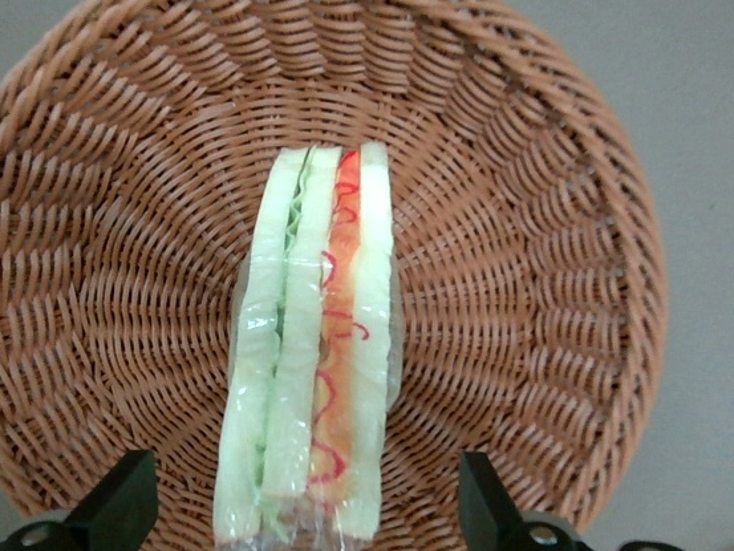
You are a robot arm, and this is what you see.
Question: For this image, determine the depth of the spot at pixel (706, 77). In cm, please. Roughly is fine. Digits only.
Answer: 25

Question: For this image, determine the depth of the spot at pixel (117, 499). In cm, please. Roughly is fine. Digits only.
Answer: 12

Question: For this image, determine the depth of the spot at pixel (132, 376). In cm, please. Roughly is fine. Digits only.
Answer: 25

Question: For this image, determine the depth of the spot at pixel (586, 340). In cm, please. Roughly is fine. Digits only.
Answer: 22

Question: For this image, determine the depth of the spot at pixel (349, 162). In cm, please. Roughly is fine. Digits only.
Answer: 19

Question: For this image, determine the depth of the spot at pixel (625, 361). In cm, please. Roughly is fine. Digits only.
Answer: 20

